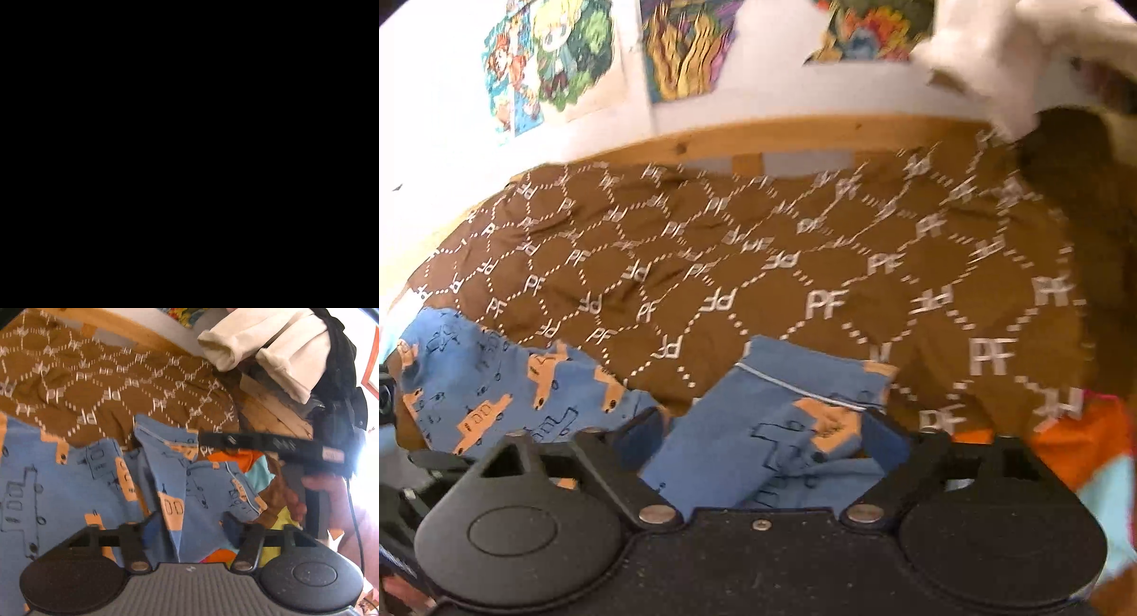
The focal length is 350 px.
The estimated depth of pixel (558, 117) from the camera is twenty-four inches.
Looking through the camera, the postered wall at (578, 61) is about twenty inches away.
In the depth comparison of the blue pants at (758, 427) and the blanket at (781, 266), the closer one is the blue pants.
